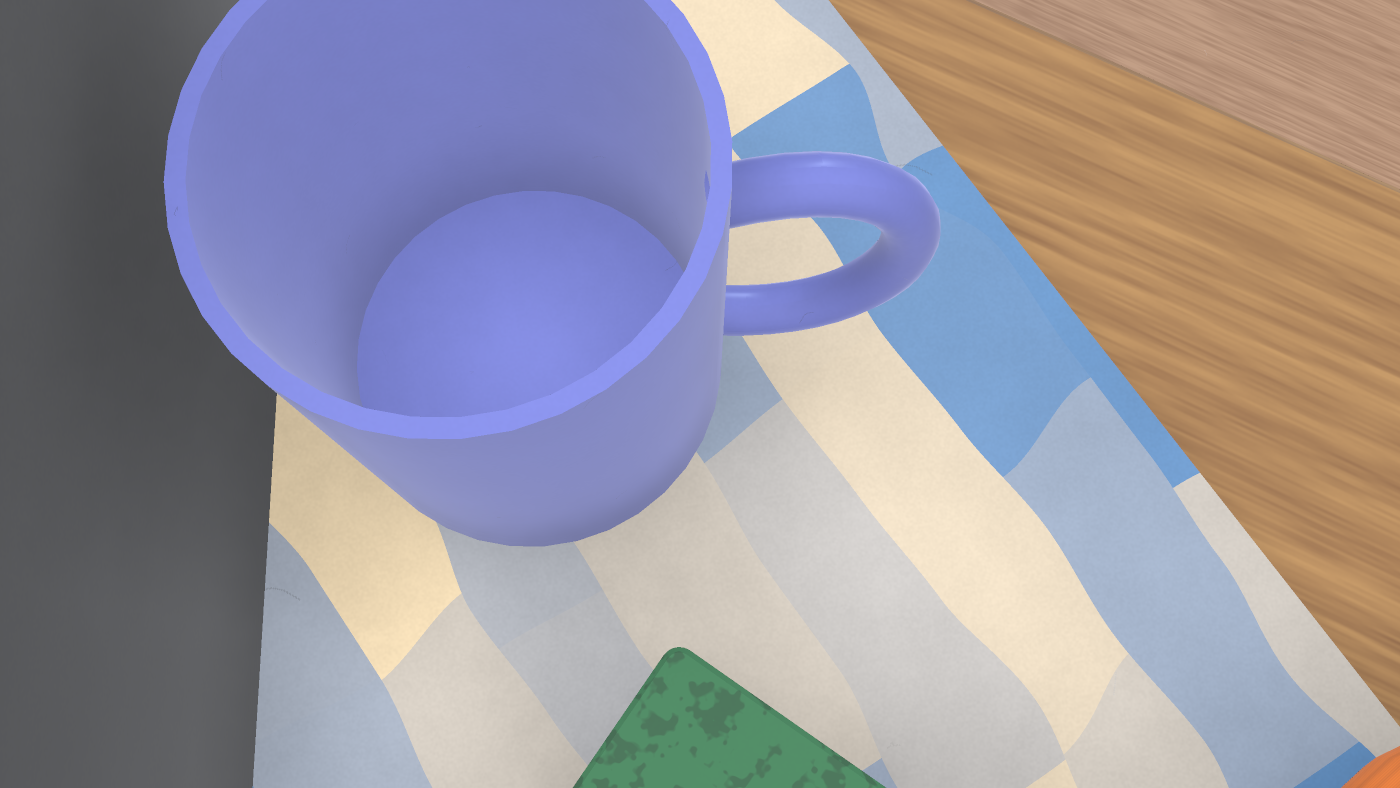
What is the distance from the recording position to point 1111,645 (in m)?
0.30

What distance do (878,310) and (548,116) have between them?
0.08 m

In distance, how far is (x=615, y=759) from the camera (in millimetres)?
262

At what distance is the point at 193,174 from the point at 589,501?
0.09 m

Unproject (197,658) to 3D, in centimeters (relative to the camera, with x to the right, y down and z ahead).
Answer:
(-8.9, 4.7, 26.2)

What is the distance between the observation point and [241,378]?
289 millimetres

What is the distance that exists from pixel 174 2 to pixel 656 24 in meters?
0.09

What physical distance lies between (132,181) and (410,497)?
73 mm

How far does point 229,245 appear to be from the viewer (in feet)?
0.74

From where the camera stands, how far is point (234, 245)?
0.23 metres

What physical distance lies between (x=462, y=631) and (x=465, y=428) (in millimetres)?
113

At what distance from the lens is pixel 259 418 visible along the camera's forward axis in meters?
0.30

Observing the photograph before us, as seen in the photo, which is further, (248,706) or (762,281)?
(762,281)

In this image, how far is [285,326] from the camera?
0.824 ft

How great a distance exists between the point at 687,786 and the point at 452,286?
0.12 m

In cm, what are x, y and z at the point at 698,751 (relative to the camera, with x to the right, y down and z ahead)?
(0.0, 6.3, 26.2)

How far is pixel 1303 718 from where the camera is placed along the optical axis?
29.8cm

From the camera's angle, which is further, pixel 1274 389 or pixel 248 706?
pixel 1274 389

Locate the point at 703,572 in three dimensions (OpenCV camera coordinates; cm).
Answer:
(0.1, 3.7, 30.4)

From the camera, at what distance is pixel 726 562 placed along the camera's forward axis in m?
0.30
